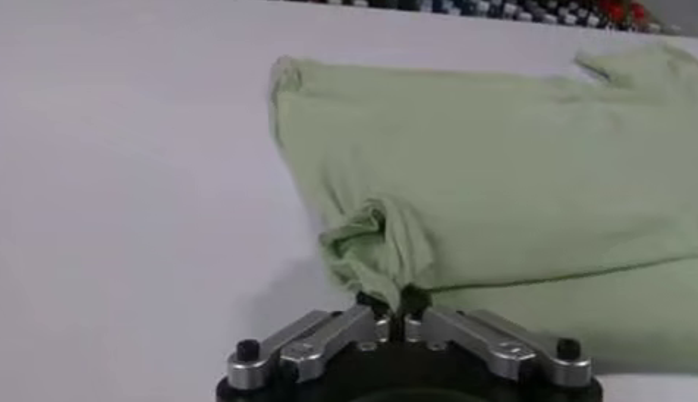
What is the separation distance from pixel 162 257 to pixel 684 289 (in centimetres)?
29.7

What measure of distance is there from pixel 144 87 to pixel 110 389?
0.256 m

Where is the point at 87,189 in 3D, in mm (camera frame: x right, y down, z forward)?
(-156, -7, 291)

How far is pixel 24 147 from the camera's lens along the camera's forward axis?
0.315 meters

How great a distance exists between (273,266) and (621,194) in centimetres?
24.6

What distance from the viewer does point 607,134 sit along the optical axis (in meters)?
0.395

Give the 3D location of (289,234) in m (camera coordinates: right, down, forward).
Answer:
(-0.034, 0.019, 0.282)

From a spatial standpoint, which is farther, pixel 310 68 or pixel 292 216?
pixel 310 68

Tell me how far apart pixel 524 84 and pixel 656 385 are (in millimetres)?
300

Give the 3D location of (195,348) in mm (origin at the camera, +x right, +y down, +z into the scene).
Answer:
(-69, 66, 222)

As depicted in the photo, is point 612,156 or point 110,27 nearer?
point 612,156

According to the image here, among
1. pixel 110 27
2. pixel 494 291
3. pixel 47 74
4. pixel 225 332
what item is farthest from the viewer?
pixel 110 27

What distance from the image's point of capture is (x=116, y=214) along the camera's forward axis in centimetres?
27.9

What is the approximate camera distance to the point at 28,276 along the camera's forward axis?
9.52 inches

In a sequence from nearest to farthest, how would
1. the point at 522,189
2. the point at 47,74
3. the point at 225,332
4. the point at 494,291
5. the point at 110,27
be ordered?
1. the point at 225,332
2. the point at 494,291
3. the point at 522,189
4. the point at 47,74
5. the point at 110,27

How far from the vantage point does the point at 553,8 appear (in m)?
1.427

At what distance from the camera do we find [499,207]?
30.9 cm

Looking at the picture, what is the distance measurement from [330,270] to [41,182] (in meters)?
0.183

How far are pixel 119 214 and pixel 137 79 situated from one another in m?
0.163

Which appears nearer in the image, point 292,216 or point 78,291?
point 78,291

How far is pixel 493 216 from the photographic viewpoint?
302 millimetres

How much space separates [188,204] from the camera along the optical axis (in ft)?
0.959

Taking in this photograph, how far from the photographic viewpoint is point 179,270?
0.254 metres
